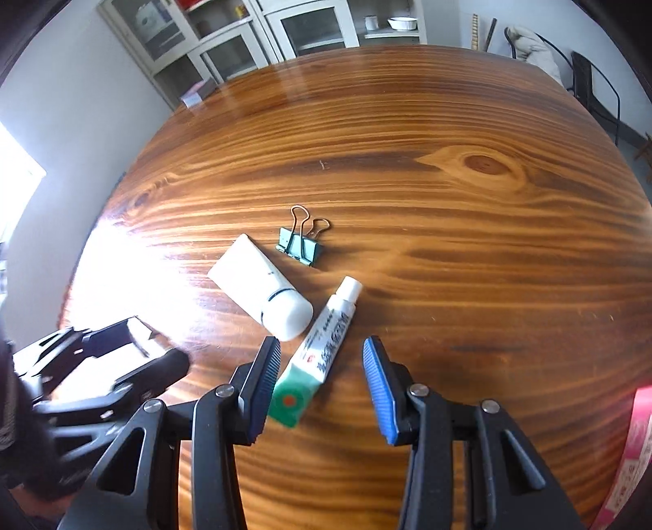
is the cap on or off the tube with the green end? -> it's on
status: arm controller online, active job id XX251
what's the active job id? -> XX251
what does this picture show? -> a robot gripper facing two tubes and a binder clip on a glossy wooden table.
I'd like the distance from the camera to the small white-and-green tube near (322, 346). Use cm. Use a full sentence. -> The distance between the lens and the small white-and-green tube near (322, 346) is 13.2 centimetres.
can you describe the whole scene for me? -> a shiny wooden table with bold grain fills most of the view, with a couple of tubes and a binder clip near the middle. black gripper parts with blue pads reach in from the bottom, and there's another dark mechanical piece at the left. behind the table are pale cabinets with glass doors, and a pink item sits at the right edge.
